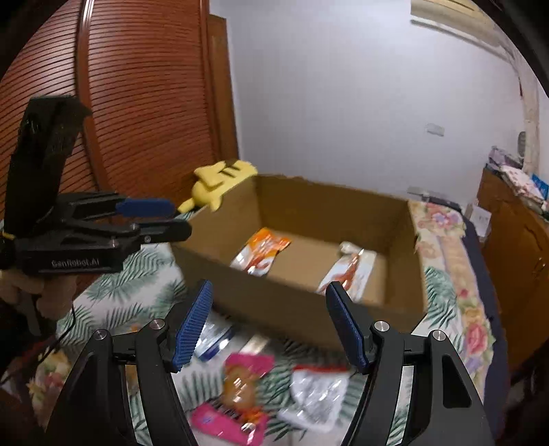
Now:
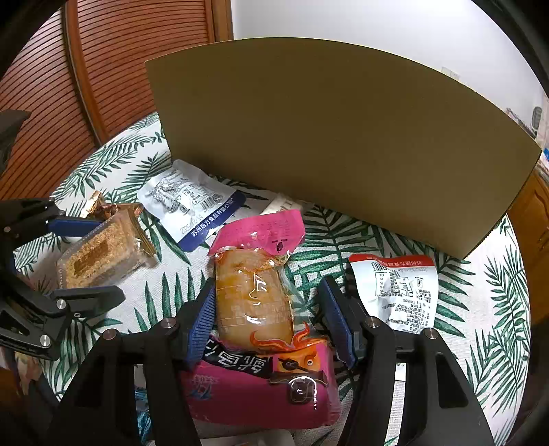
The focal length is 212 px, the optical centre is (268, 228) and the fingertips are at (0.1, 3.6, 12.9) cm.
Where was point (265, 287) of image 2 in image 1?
[244, 384]
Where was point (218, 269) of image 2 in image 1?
[226, 376]
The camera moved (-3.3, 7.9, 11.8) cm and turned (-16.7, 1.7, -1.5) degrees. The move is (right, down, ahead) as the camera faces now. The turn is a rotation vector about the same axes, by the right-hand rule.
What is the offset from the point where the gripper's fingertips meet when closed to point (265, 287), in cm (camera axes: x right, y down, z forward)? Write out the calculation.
Match in image 1: (244, 384)
Lens distortion: too large to triangulate
Depth ≈ 10.0 cm
Right of the camera = (x − centre x) × depth ÷ focal length = (265 − 268) × 10.0 ÷ 212 = -0.1 cm
Down from the camera = (y − centre y) × depth ÷ focal length = (287 − 228) × 10.0 ÷ 212 = 2.8 cm
Offset = (right, down, depth) − fingertips = (-0.1, 2.8, 10.0) − (0.1, 3.6, 12.9) = (-0.2, -0.8, -2.9) cm
If I closed now, would that point be between the fingertips? maybe
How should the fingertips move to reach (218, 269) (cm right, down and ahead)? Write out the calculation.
Match in image 1: (226, 376)
Lens distortion: too large to triangulate
Depth ≈ 11.2 cm
Right of the camera ≈ -2.8 cm
Down from the camera ≈ 2.3 cm
Offset = (right, down, depth) − fingertips = (-2.8, 2.3, 11.2) − (0.1, 3.6, 12.9) = (-2.9, -1.3, -1.7) cm
If I closed now, would that point be between the fingertips? maybe
